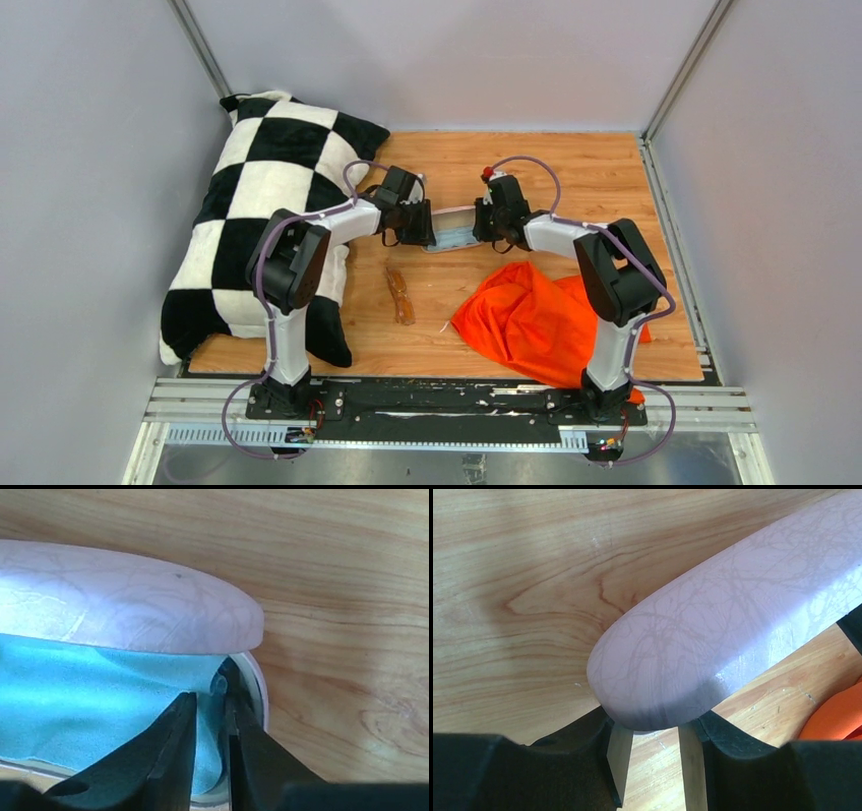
- distance from camera to the spot at (181,666)?
- About 15.0 centimeters.
- How far are the lid at (16,589) and the spot at (256,675) from each other?
- It's about 7.6 centimeters.
- More than 40 centimeters between the camera and the light blue cloth at (48,691)? (yes/no)
- No.
- Give me the range from the camera to the lid at (16,589).
- Looks like 9.5 centimeters.
- Estimate depth: the spot at (12,494).
- Approximately 17.3 centimeters.
- Tell me the distance from the viewpoint to the spot at (159,607).
- Estimated at 9.9 centimeters.
- What's the z-distance of the spot at (120,570) from the camera?
- Close to 10.3 centimeters.
